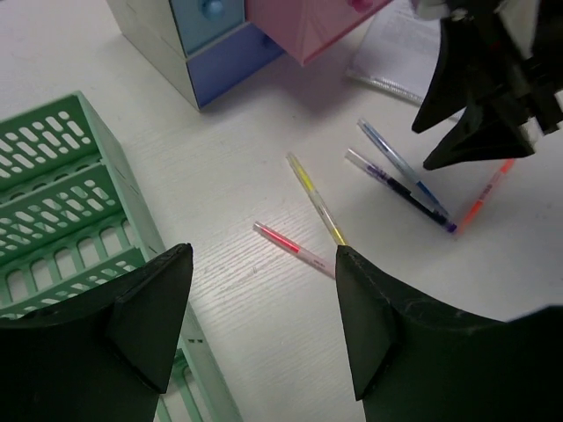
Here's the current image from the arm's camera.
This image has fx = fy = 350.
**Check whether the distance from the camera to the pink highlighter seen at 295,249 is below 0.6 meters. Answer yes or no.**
yes

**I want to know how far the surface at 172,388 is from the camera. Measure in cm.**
That's 30.3 centimeters.

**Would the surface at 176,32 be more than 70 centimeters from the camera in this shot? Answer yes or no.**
no

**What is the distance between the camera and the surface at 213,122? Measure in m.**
Maybe 0.404 meters.

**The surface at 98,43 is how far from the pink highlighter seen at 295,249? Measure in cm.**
I get 37.1 centimeters.

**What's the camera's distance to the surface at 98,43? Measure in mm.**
Roughly 443 millimeters from the viewpoint.

